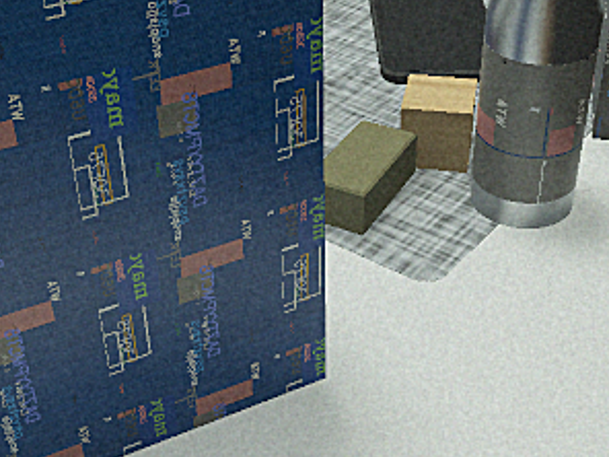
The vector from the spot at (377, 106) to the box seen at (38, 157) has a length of 32.0 cm.
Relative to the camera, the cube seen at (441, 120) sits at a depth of 52.0 cm.
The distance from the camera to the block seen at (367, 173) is 49.3 cm.
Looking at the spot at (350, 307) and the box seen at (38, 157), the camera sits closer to the box seen at (38, 157).
